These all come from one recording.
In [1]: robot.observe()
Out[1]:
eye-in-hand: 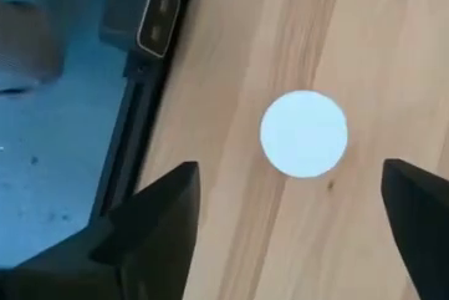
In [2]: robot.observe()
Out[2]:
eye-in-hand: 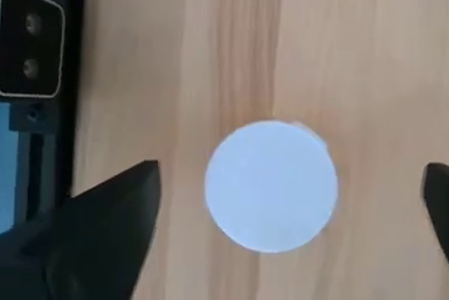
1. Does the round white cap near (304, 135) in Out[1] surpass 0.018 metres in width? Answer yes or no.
Yes
